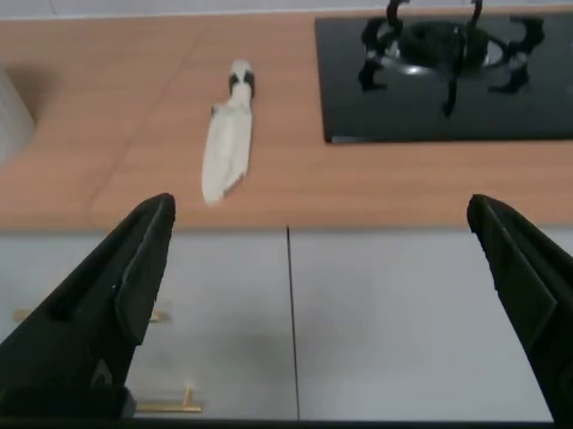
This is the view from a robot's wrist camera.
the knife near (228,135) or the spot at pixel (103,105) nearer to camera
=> I'd say the knife near (228,135).
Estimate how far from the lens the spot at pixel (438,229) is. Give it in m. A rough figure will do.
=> Its depth is about 0.33 meters.
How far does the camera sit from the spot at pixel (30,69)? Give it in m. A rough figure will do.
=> I'd estimate 0.52 meters.
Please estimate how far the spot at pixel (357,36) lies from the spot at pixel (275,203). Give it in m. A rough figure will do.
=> It comes to 0.35 meters.
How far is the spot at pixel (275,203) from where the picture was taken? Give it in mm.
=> Maybe 311 millimeters.
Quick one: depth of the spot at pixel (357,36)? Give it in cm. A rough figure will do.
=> It's about 54 centimeters away.
